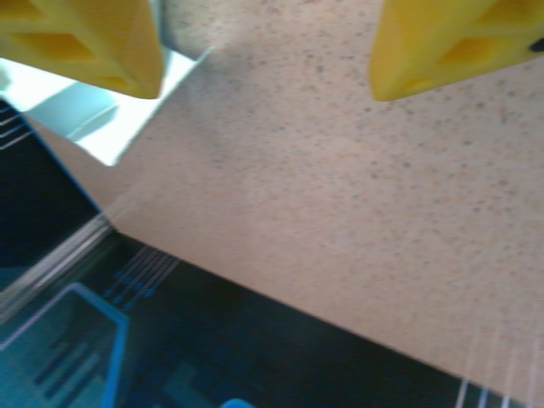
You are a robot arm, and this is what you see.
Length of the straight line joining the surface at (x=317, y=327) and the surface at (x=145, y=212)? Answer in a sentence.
The vector from the surface at (x=317, y=327) to the surface at (x=145, y=212) has a length of 35 centimeters.
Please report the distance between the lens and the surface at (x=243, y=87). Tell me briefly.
The surface at (x=243, y=87) sits 25 centimeters from the camera.
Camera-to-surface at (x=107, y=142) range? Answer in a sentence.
From the lens, the surface at (x=107, y=142) is about 22 centimeters away.
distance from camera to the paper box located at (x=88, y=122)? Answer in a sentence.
The paper box located at (x=88, y=122) appears at a camera distance of 23 centimeters.
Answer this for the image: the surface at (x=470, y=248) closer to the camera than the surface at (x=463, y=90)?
No.
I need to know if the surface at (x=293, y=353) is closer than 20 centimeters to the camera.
No.
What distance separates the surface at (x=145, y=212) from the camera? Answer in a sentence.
The surface at (x=145, y=212) lies at roughly 58 centimeters from the camera.
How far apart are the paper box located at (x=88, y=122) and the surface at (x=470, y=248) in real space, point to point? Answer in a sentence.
The estimated distance from the surface at (x=470, y=248) to the paper box located at (x=88, y=122) is 28 centimeters.
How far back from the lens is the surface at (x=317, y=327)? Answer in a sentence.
In this image, the depth of the surface at (x=317, y=327) is roughly 46 centimeters.
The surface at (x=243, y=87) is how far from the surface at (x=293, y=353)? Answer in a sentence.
Measured in 3D, the distance from the surface at (x=293, y=353) to the surface at (x=243, y=87) is 35 centimeters.
